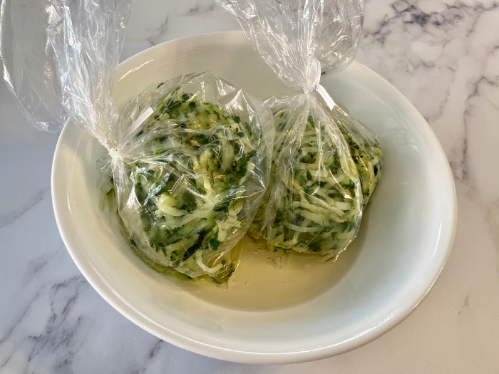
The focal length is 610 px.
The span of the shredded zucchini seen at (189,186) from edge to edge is 0.104 metres.
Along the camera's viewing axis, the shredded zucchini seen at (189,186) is 0.354 metres out.
